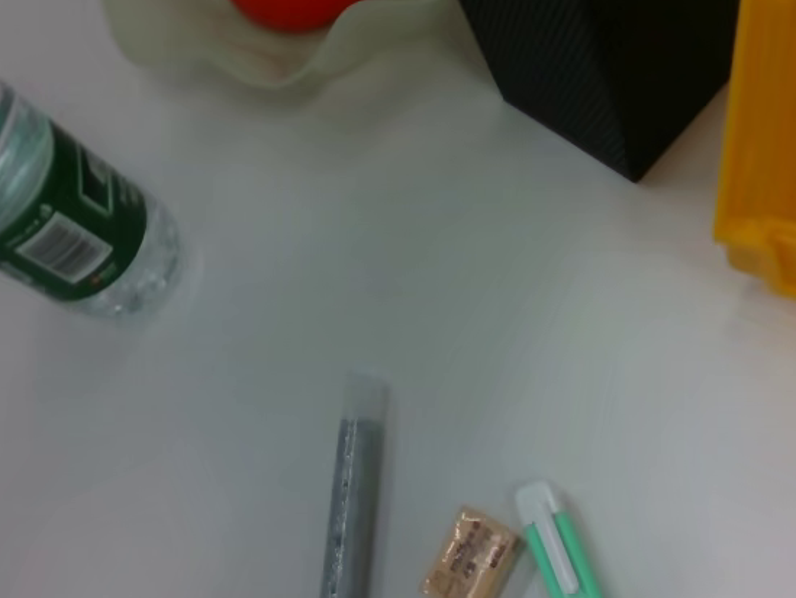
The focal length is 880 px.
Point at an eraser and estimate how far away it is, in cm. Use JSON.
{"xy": [471, 563], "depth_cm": 28.7}
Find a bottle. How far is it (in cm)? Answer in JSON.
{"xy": [63, 208], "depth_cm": 31.9}
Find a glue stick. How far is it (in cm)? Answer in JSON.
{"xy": [345, 534], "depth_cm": 30.4}
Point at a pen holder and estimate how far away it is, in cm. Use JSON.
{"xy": [614, 64], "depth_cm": 26.7}
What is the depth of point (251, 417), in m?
0.346
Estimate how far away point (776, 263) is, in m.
0.253
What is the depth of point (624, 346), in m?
0.308
